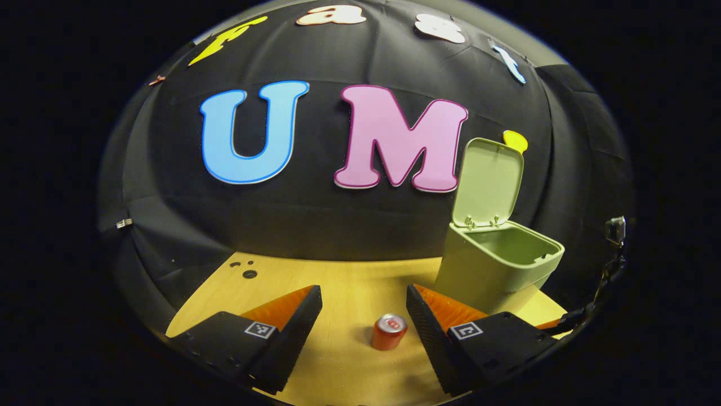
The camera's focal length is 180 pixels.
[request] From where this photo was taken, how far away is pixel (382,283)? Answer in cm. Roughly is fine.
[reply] 53 cm
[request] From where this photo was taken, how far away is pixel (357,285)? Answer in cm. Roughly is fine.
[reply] 52 cm
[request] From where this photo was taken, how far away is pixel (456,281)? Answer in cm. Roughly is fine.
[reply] 27 cm
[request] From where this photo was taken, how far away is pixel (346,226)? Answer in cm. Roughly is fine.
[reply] 53 cm
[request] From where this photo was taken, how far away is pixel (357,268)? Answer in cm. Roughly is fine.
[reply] 61 cm
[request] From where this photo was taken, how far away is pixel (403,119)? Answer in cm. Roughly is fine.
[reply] 40 cm
